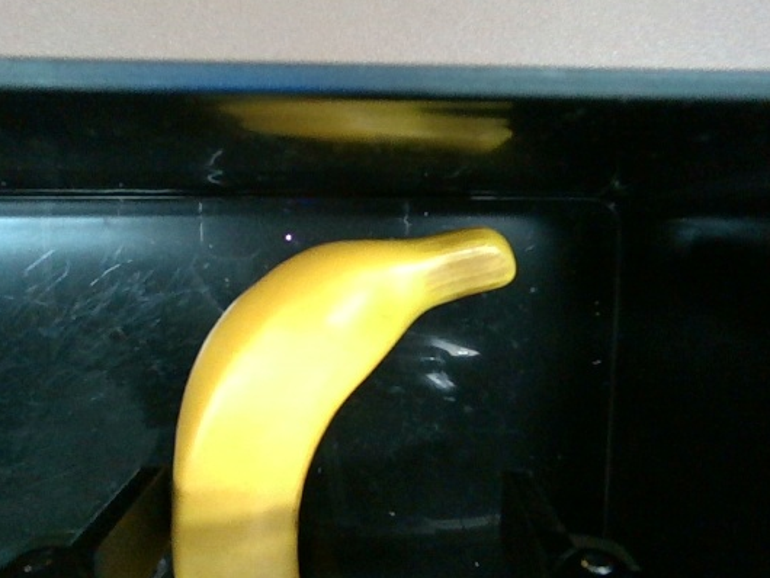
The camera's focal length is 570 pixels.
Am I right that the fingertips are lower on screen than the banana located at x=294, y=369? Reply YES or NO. YES
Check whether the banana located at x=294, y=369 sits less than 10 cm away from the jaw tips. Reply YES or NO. YES
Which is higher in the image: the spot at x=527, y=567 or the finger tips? the finger tips
